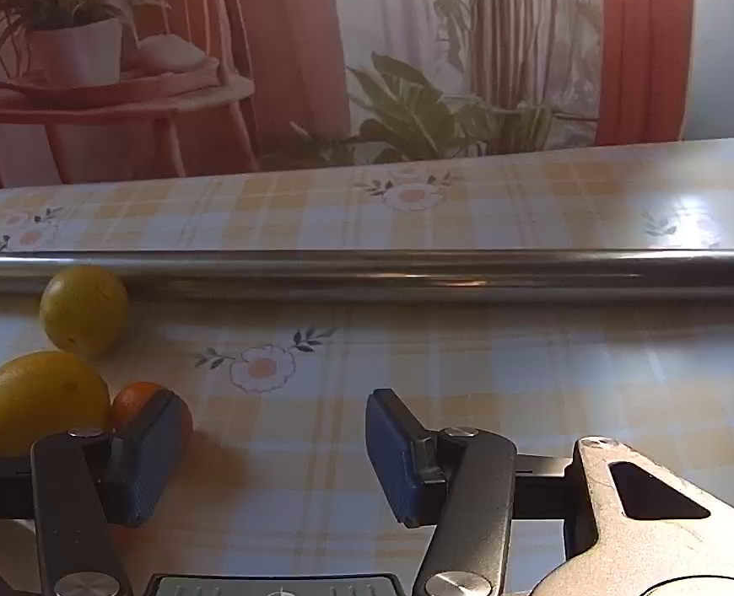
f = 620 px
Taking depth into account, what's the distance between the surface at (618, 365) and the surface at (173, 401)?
21.6 centimeters.
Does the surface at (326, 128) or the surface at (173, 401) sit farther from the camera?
The surface at (326, 128).
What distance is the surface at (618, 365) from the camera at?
27.8 centimeters.
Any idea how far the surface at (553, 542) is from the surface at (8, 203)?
46.4 centimeters.
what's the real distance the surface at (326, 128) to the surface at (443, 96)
14.7 centimeters.
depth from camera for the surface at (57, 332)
28.8 centimeters.
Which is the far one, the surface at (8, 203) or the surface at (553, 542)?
The surface at (8, 203).
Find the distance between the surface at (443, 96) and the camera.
67.0 centimeters.
